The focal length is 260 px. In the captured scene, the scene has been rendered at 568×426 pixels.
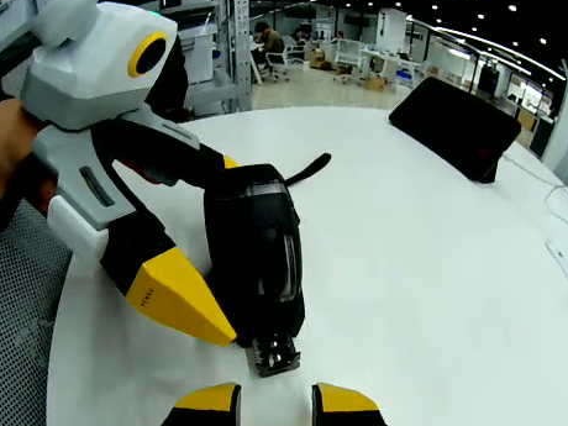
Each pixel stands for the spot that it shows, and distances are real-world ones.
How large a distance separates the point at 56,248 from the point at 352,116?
0.50 metres

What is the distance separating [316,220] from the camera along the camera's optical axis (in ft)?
0.77

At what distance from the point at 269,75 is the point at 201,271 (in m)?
4.10

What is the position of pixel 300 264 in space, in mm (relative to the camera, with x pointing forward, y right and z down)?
(128, 8, 26)

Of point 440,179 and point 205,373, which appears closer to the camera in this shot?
point 205,373

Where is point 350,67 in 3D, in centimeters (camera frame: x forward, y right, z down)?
(374.6, 107.2, -243.9)

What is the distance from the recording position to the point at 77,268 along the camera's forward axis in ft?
0.64

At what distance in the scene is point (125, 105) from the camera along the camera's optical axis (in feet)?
0.40

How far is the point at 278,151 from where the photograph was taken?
13.62 inches

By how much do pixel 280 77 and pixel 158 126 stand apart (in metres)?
4.07

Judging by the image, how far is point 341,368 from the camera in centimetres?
13.5

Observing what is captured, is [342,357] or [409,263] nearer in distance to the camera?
[342,357]

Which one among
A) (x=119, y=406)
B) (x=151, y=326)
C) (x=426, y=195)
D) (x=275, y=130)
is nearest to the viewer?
(x=119, y=406)

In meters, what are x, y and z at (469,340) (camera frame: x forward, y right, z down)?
(0.140, 0.139, 0.086)

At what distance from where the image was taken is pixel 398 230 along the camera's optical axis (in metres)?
0.22

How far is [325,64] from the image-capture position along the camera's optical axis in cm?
408.0

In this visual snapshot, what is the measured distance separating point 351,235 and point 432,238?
81 mm

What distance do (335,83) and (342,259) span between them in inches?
154.26

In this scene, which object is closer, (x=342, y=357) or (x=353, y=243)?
(x=342, y=357)

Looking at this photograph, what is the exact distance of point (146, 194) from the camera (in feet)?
0.94

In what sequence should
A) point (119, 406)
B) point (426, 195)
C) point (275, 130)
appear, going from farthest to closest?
point (275, 130) > point (426, 195) > point (119, 406)

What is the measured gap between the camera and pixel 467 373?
0.12 metres
